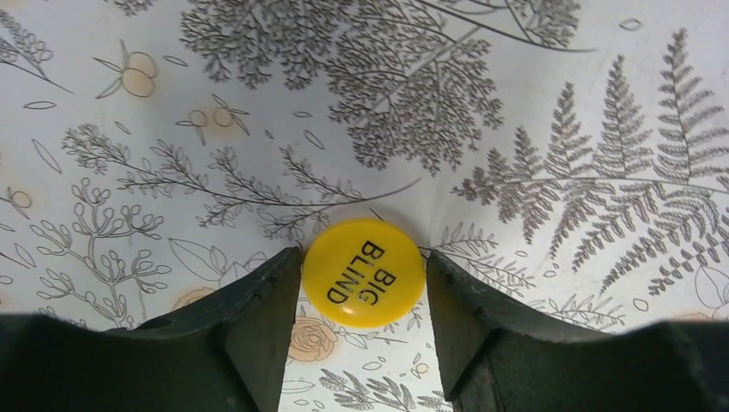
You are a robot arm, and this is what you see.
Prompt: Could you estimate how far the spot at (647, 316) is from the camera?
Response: 16.4cm from the camera.

